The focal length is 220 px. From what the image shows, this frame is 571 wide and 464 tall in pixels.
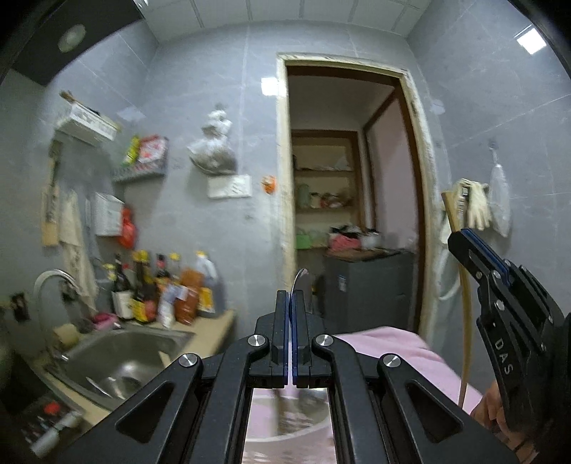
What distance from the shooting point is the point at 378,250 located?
4.525 ft

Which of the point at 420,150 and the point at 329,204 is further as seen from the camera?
the point at 329,204

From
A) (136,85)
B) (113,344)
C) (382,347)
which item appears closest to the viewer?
(382,347)

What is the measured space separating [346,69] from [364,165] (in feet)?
4.09

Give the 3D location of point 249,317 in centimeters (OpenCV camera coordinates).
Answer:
(-15.4, 32.3, 87.2)

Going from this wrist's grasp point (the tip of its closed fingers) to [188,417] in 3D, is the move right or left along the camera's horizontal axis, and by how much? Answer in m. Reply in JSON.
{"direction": "left", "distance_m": 0.030}

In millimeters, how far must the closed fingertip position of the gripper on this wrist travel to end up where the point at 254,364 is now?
61

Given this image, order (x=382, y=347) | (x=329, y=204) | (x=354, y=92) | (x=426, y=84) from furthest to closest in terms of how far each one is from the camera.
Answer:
(x=329, y=204)
(x=354, y=92)
(x=426, y=84)
(x=382, y=347)

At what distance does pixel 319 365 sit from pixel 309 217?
85.32 inches

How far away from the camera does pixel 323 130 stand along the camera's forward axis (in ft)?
6.74

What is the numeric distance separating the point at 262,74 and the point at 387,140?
1.18 meters

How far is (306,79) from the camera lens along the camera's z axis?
1446 mm

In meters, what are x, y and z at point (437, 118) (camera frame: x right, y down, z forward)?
(0.821, -0.665, 0.843)

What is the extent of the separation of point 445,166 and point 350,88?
1200 millimetres

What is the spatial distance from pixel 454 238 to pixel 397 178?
1615 mm

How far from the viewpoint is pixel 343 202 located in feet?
7.20

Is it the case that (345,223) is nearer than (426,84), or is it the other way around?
(426,84)

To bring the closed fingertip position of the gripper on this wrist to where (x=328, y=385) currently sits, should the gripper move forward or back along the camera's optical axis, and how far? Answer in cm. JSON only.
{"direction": "back", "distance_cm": 6.3}

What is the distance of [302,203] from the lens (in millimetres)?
2169

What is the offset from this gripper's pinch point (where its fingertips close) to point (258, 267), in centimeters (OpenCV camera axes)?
(-11.1, 7.3, 73.6)

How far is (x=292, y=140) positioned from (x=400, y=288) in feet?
5.76

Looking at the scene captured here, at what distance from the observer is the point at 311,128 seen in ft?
6.75

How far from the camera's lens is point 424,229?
956 mm

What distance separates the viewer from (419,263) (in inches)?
39.45

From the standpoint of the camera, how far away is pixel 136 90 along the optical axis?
2.464 ft

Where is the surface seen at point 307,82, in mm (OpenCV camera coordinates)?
(171, -1334, 1493)
